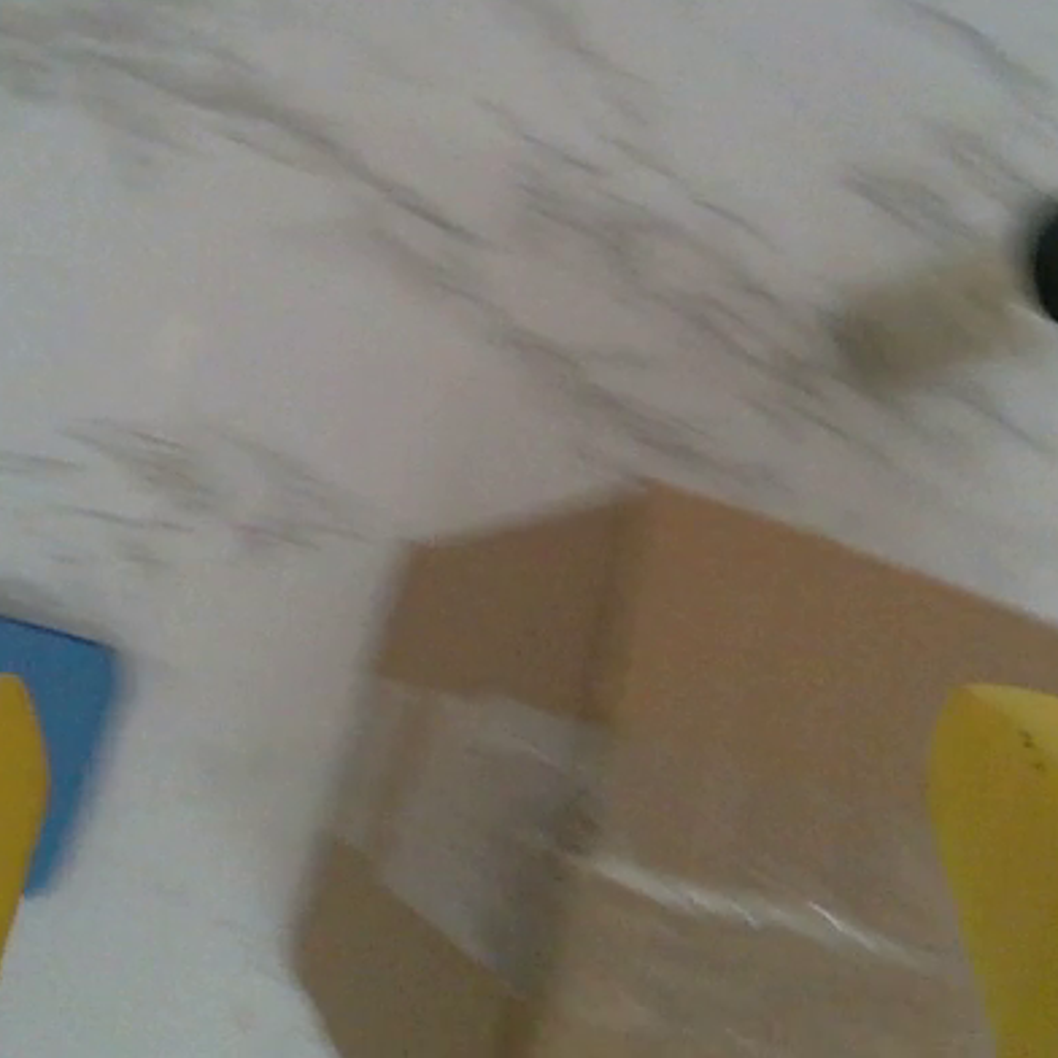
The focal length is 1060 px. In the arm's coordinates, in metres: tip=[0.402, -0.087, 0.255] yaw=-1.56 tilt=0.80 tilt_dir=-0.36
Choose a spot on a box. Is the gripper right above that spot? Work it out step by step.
Box: pixel (630, 824)
Going straight down, the gripper lands at: (209, 663)
Offset right in the image ≈ 0.055 m
Offset up in the image ≈ -0.023 m
Image right, in the arm's axes = (cos(yaw), sin(yaw)) = (cos(-1.56), sin(-1.56)) = (0.011, -1.000)
Image up, in the arm's axes = (-sin(yaw), cos(yaw)) = (1.000, 0.011)
Move = offset right · image right + offset up · image up = 0.055 · (0.011, -1.000) + (-0.023) · (1.000, 0.011) = (-0.022, -0.055) m
Target = tip + move = (0.402, -0.087) + (-0.022, -0.055) = (0.380, -0.142) m
Length of the move = √((-0.022)² + (-0.055)²) = 0.059 m
Lined up (within 0.02 m)? 0.059 ≥ 0.02, so no
